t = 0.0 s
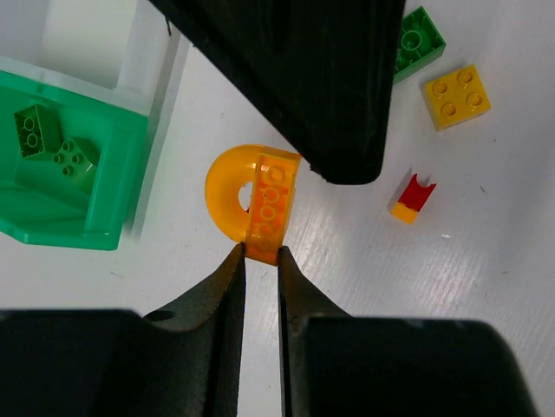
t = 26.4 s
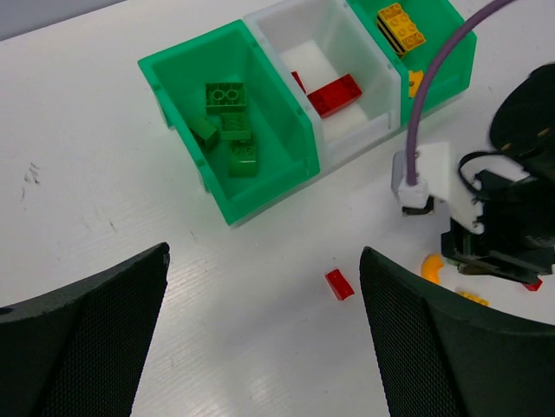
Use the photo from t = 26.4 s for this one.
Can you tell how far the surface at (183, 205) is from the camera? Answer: ~38.5 cm
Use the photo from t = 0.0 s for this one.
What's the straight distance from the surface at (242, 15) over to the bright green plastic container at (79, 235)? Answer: ~27.1 cm
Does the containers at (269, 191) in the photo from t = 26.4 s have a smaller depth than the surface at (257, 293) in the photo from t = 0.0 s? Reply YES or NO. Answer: NO
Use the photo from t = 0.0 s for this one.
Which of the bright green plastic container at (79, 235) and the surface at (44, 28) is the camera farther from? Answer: the surface at (44, 28)
